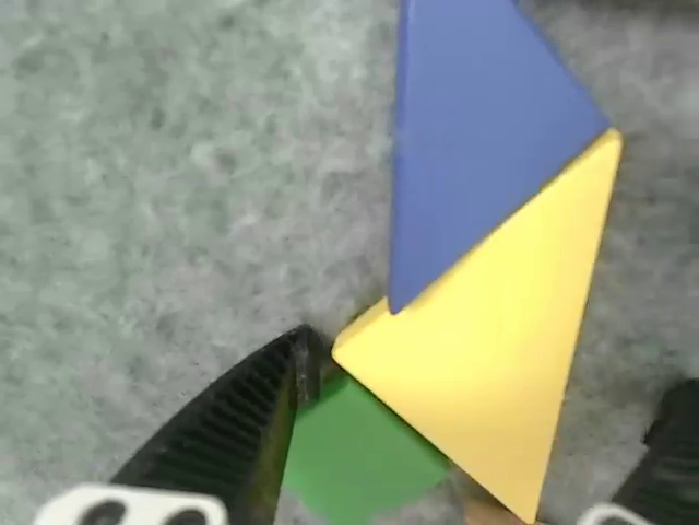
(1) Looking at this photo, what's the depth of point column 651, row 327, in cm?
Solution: 10.6 cm
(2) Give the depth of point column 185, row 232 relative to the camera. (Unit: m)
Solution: 0.108 m
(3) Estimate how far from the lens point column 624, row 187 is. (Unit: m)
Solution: 0.092 m
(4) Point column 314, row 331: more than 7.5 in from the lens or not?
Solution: no
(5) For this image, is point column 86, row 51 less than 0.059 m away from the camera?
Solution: no
